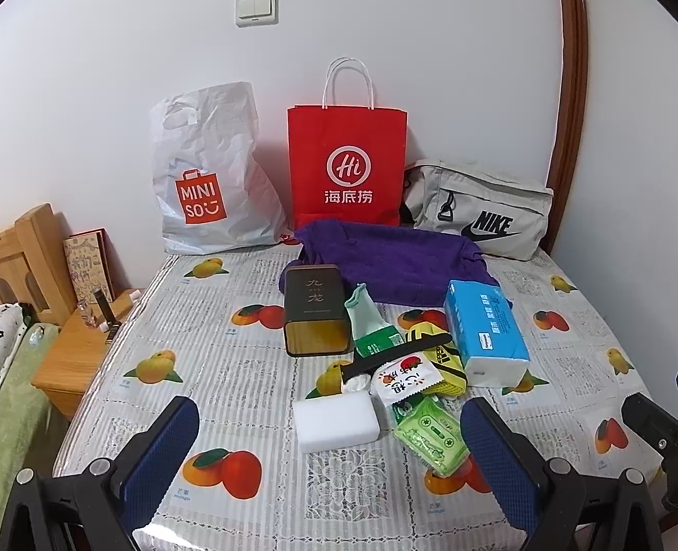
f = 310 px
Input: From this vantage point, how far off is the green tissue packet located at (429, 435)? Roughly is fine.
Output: 27 cm.
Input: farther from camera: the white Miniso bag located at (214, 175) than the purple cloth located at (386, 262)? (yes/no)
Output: No.
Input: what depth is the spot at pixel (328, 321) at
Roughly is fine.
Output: 36 cm.
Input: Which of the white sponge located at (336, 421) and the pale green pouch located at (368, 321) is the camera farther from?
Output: The pale green pouch.
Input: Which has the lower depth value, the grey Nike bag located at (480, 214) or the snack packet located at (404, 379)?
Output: The snack packet.
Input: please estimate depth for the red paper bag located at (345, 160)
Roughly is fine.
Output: 58 cm.
